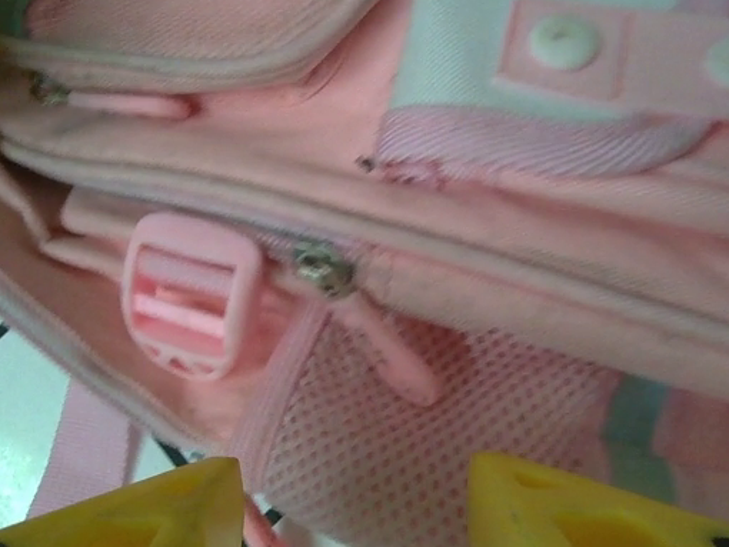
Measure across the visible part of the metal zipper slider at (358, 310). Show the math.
Physical size ≈ 4.1 cm
Edges: (303, 245), (434, 401)
Apparent size = √((434 − 303)² + (401 − 245)²) = 204 px
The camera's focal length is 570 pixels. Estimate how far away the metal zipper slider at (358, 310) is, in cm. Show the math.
Depth = focal length × physical size ÷ apparent size = 570 × 4.1 ÷ 204 = 11.5 cm
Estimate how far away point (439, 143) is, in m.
0.112
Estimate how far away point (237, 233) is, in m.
0.121
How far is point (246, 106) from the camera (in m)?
0.134
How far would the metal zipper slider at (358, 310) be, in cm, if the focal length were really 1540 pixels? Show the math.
Depth = focal length × physical size ÷ apparent size = 1540 × 4.1 ÷ 204 = 31.0 cm
